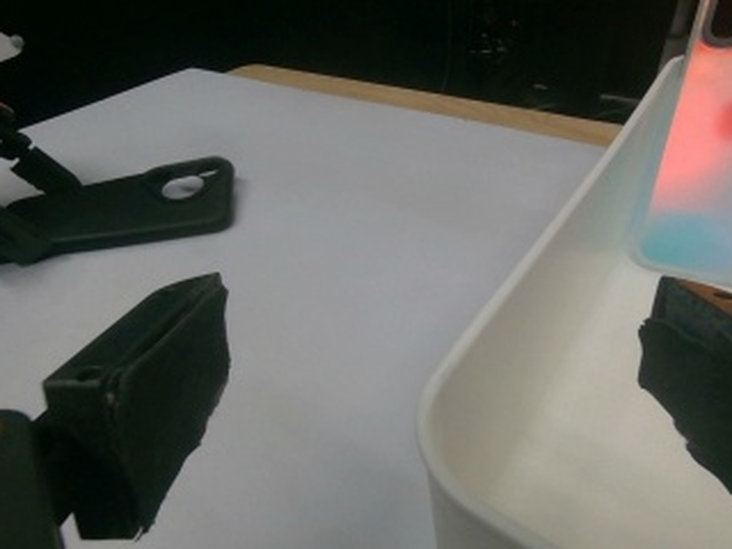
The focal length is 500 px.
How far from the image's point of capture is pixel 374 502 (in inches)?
7.12

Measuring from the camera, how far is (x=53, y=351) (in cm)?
25.8

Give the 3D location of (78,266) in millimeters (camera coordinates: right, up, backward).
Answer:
(-178, 5, -315)

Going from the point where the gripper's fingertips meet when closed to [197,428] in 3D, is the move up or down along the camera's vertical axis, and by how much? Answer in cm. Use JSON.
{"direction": "down", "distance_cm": 1.9}

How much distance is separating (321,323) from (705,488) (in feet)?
0.571

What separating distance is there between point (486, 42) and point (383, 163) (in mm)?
1548

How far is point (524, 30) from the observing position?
1.862m

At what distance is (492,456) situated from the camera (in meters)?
0.171

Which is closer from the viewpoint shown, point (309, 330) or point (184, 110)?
point (309, 330)

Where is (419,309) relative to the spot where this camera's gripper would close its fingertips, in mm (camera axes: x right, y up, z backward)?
(15, -12, -145)

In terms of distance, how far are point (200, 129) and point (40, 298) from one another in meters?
0.243

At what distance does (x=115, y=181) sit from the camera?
37.9cm

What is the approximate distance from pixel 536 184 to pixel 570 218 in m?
0.211

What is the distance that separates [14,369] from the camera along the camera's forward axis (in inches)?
9.87

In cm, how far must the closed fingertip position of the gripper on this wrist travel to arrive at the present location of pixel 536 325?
5.9

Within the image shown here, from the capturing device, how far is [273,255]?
0.307 meters

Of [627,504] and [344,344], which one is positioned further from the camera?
[344,344]

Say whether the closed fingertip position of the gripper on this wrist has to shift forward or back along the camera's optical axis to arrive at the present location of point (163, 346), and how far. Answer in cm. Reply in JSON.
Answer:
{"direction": "back", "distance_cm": 4.0}

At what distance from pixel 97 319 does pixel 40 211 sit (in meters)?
0.132

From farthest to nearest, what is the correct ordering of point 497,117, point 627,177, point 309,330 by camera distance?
1. point 497,117
2. point 309,330
3. point 627,177

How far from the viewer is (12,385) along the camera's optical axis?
0.793 ft

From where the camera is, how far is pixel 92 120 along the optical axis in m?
0.524

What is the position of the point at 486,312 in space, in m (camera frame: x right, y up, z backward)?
(0.028, -0.009, -0.116)

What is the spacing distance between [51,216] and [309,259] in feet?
0.630

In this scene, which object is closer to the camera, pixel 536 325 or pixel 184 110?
pixel 536 325

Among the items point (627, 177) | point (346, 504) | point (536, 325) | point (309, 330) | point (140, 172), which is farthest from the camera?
point (140, 172)

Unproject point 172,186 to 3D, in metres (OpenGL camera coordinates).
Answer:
(-0.145, 0.066, -0.379)
